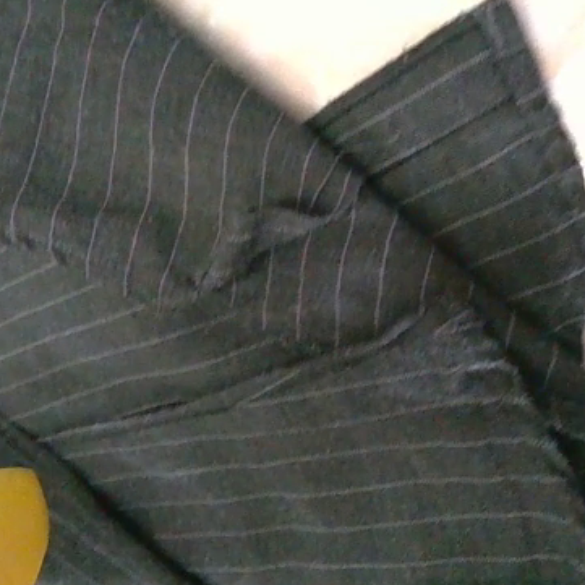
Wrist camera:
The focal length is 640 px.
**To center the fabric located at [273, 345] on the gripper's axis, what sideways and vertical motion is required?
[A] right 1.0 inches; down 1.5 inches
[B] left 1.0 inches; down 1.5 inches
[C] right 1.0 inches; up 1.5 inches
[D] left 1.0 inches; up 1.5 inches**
B

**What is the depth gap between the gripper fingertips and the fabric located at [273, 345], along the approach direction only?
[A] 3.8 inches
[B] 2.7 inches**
A

